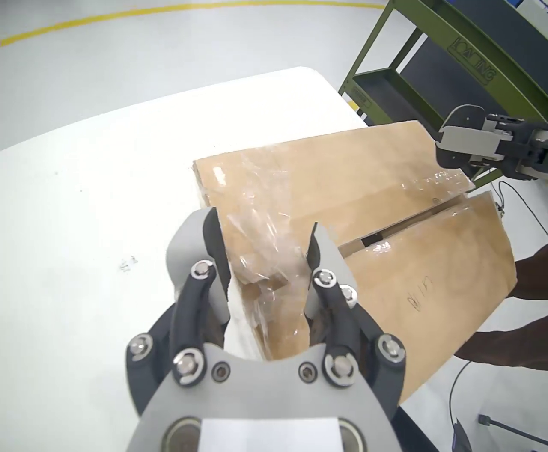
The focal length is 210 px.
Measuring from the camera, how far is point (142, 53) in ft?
4.218

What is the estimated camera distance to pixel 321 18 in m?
2.057

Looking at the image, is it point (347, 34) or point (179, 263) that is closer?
point (179, 263)

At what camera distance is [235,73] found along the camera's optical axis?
1.425m

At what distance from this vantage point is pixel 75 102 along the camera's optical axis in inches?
41.14

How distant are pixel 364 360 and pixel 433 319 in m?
0.145

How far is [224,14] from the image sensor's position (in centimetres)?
166.6

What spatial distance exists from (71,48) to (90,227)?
1782 millimetres

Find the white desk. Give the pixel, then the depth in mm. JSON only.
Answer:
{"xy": [86, 193], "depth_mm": 306}

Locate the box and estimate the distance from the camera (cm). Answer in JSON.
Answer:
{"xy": [342, 180], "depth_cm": 20.2}

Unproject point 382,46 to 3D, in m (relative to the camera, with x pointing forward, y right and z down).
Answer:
(2.172, 1.317, -2.082)

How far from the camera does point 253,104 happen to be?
1.476ft

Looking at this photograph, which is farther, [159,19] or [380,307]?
[159,19]

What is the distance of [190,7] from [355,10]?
2143mm

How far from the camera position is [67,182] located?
1.001 ft

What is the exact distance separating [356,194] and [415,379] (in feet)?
0.533

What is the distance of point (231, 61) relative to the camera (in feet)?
4.780

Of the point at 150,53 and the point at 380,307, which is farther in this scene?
the point at 150,53

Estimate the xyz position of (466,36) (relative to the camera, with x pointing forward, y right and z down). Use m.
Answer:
(0.674, 0.777, -0.749)
